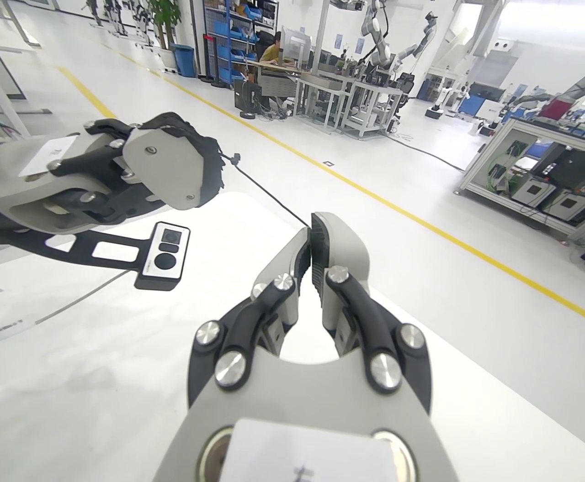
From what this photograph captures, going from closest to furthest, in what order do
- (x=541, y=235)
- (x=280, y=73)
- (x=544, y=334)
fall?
(x=544, y=334) < (x=541, y=235) < (x=280, y=73)

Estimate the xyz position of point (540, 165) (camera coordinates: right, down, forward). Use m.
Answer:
(2.792, -0.727, 2.459)

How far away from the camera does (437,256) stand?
5.622ft

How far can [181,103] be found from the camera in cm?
324.6

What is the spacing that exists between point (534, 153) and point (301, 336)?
398.1 cm

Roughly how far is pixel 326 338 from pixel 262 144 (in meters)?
2.788

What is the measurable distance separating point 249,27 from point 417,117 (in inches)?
182.98

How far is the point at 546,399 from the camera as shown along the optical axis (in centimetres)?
104.8

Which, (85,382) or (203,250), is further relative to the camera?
(203,250)

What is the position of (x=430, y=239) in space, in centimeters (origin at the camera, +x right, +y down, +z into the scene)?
(110.7, 13.2, 186.5)

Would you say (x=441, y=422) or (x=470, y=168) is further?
(x=470, y=168)

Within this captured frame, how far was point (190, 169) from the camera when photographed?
0.139m

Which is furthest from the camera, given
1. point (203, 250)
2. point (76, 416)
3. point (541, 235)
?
point (541, 235)

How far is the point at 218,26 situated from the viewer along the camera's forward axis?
153.77 inches

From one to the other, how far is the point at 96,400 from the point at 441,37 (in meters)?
7.377

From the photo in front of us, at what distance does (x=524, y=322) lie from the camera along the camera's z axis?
4.543 feet

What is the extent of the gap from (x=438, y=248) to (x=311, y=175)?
1460mm

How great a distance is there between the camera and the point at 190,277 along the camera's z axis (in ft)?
1.286

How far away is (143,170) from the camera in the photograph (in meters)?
0.124

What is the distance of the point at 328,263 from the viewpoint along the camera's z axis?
96 mm

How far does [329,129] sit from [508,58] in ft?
15.436

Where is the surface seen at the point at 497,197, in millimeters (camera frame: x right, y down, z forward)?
(2215, -328, 2411)

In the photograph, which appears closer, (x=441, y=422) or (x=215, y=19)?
(x=441, y=422)
